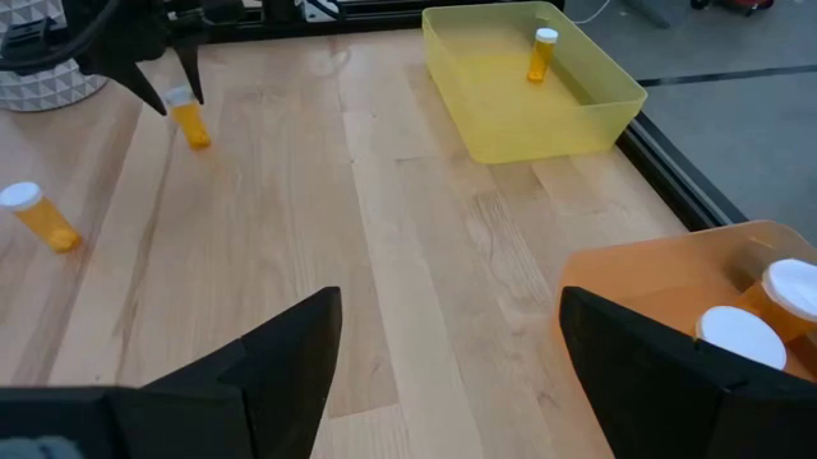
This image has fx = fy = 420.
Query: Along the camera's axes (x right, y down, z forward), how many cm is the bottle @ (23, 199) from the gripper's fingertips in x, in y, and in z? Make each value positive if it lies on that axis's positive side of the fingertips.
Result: -30.5, -4.3, 20.3
